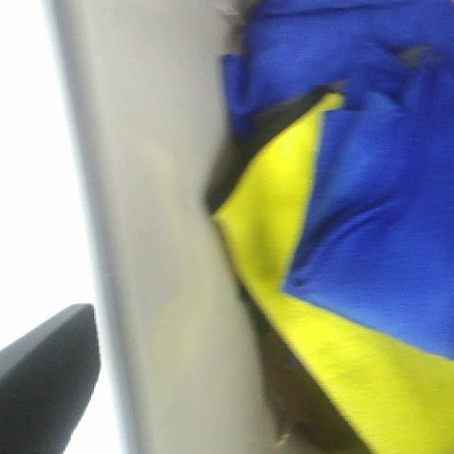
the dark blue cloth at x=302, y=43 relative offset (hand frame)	Right 1 inch, up 3 inches, forward 8 inches.
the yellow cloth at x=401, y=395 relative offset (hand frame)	Right 3 inches, down 4 inches, forward 3 inches.
